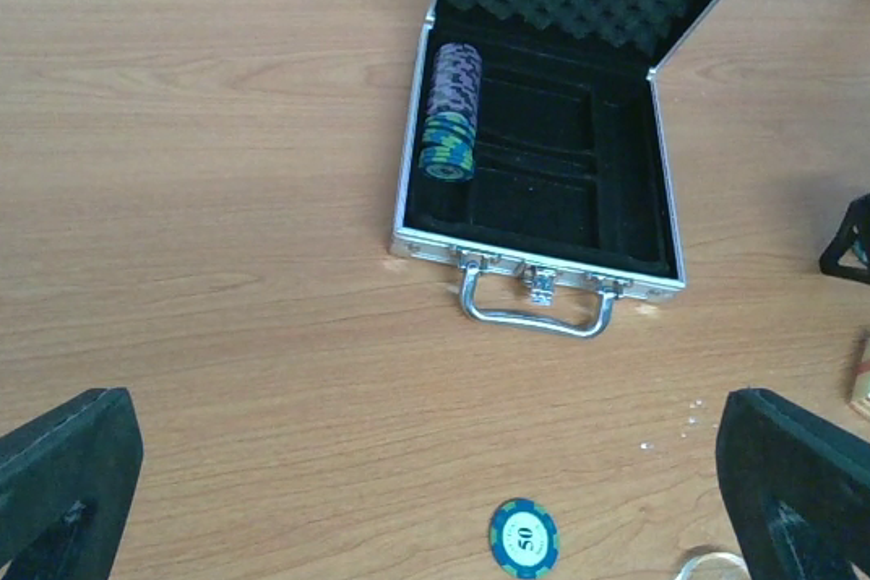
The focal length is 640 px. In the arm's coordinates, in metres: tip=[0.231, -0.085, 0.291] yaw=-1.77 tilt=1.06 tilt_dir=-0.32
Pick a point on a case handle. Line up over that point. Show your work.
Case handle: pixel (544, 324)
Spot straight below the gripper: (310, 573)
Error right in the image ≈ 0.139 m
Error up in the image ≈ 0.147 m
Image right, in the arm's axes = (cos(yaw), sin(yaw)) = (cos(-1.77), sin(-1.77)) = (-0.198, -0.980)
Image up, in the arm's axes = (-sin(yaw), cos(yaw)) = (0.980, -0.198)
Move = error right × image right + error up × image up = 0.139 × (-0.198, -0.980) + 0.147 × (0.980, -0.198) = (0.117, -0.165) m
New position = tip + move = (0.231, -0.085) + (0.117, -0.165) = (0.348, -0.250) m
Length of the move = √(0.117² + (-0.165)²) = 0.202 m
Lined up before the move (within 0.02 m)? 0.202 ≥ 0.02, so no
